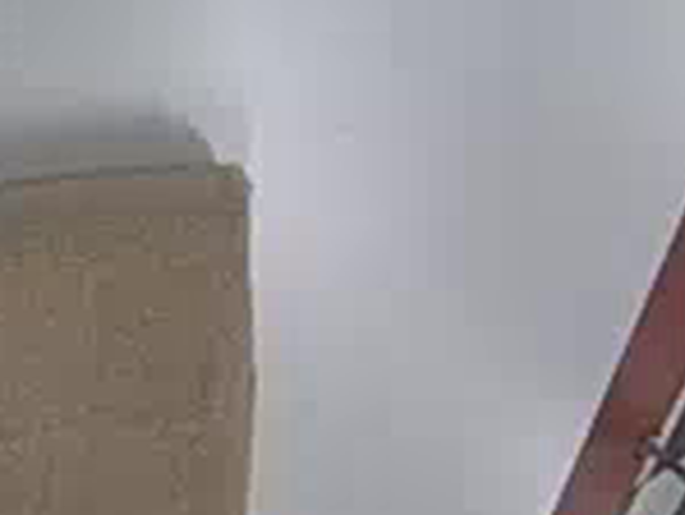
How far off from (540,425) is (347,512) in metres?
0.16

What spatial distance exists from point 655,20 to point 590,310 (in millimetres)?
185

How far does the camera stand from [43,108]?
0.27 metres

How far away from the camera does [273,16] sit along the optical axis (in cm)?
30.0

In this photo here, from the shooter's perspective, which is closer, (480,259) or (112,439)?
(112,439)

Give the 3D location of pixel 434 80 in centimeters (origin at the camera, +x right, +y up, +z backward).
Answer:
(3.4, 6.5, -36.5)

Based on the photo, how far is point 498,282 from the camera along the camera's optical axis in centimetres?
48.0

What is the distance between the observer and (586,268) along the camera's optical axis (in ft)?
1.75

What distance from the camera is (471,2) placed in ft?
1.16

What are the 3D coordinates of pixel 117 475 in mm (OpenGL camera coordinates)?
(-76, -73, -334)

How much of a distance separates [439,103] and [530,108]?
5.9 centimetres

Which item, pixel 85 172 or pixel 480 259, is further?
pixel 480 259

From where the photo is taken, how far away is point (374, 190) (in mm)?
378

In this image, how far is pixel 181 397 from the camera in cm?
33.3

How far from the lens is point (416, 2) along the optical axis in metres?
0.34

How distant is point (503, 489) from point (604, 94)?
0.29 m

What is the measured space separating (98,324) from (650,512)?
4.08 m

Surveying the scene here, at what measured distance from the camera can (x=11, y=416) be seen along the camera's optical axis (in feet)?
0.97

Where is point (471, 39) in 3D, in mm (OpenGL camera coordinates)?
(47, 80, -366)

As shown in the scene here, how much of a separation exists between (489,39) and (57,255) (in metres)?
0.18
